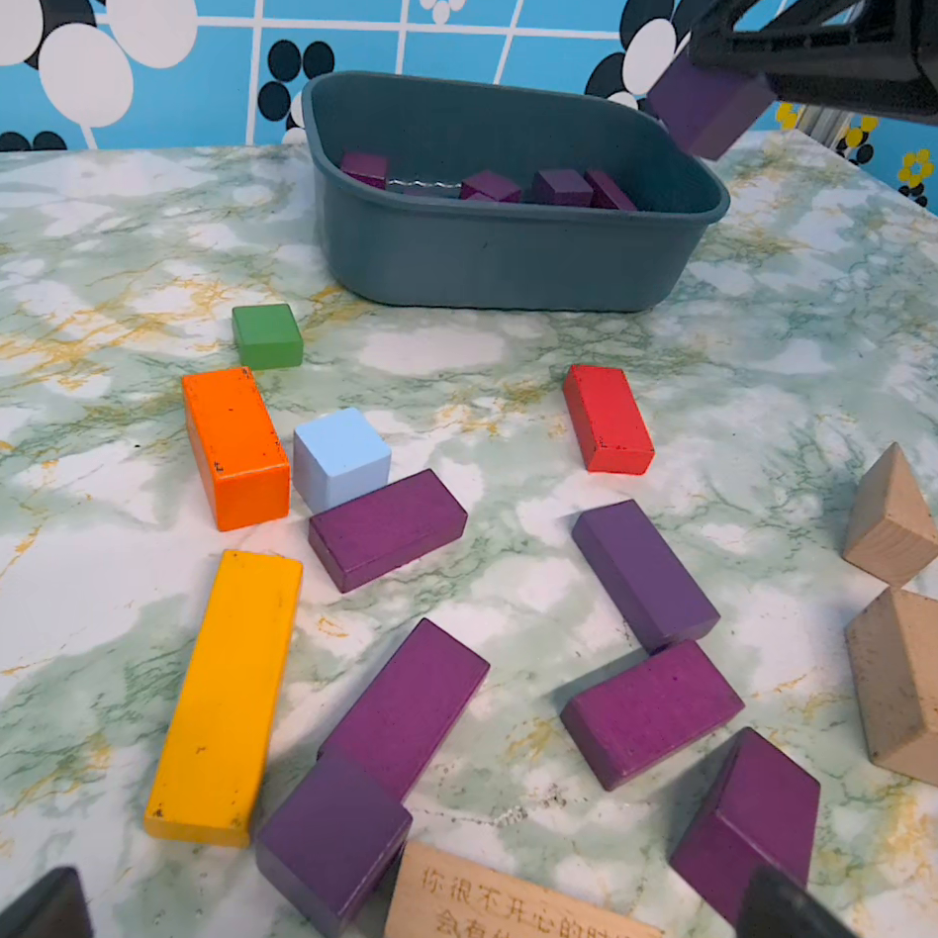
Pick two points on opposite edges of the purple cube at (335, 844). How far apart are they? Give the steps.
Physical size ≈ 3.2 cm
Opposite edges: (285, 800), (379, 882)
Apparent size = √((379 − 285)² + (882 − 800)²) = 125 px
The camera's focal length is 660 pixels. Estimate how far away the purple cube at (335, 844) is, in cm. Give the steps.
Distance from the camera = focal length × physical size / apparent size = 660 × 3.2 / 125 = 16.9 cm
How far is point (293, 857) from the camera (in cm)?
17.4
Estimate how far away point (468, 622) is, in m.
0.26
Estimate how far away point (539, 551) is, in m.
0.29
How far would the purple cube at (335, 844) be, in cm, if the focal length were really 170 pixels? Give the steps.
Distance from the camera = focal length × physical size / apparent size = 170 × 3.2 / 125 = 4.4 cm
